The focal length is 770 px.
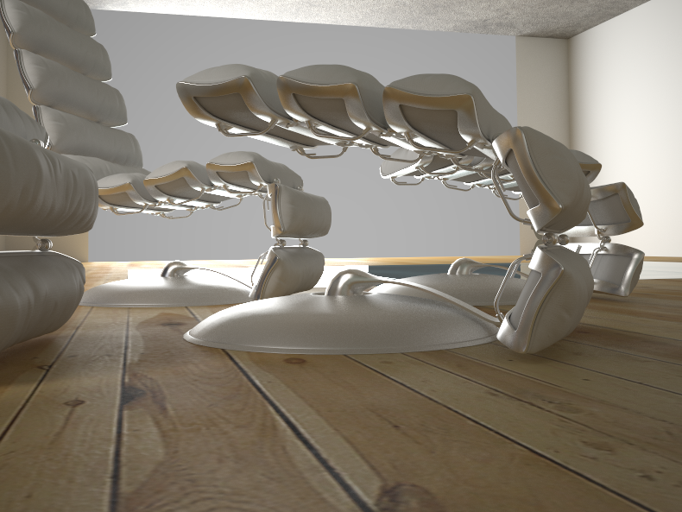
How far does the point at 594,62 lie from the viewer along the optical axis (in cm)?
816

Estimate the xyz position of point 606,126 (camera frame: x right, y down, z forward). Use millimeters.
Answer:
(2777, -1357, 7993)

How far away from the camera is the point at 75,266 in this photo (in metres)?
1.29

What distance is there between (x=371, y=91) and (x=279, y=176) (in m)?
1.01

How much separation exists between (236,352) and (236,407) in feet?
1.20

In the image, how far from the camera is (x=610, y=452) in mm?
568

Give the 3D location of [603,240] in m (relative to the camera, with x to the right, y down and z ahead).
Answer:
(0.70, -0.04, 2.04)

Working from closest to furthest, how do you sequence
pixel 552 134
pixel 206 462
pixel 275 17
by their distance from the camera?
1. pixel 206 462
2. pixel 275 17
3. pixel 552 134

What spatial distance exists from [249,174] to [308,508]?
1.47 m

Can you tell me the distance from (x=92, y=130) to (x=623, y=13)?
690 cm

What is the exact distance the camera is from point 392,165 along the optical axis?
221 centimetres

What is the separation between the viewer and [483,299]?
6.18ft

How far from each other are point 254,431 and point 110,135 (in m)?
1.77

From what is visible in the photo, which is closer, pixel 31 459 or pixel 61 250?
pixel 31 459

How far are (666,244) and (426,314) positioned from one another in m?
6.64

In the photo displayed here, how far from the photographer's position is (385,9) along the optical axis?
292 inches

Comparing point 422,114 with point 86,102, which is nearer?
point 422,114

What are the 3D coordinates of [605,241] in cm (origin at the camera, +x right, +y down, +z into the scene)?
(70, -4, 204)

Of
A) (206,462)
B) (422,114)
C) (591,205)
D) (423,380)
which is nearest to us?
(206,462)

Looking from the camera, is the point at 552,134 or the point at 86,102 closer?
the point at 86,102

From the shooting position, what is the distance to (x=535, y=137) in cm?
97

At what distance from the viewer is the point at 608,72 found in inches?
312

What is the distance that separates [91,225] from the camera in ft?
4.30
